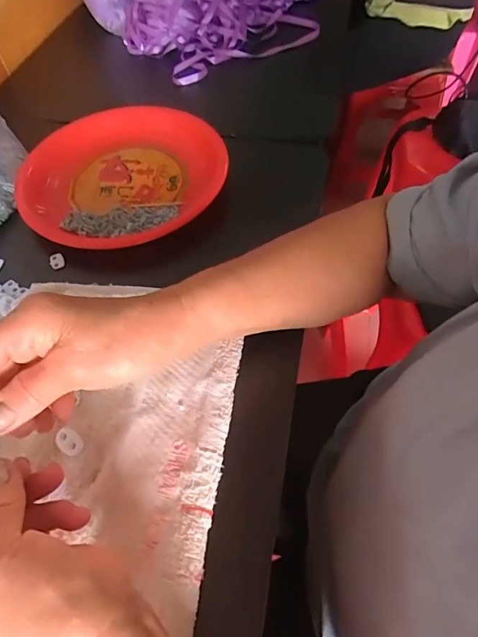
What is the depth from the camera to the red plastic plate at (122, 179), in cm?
47.3
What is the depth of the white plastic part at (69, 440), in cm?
31.2
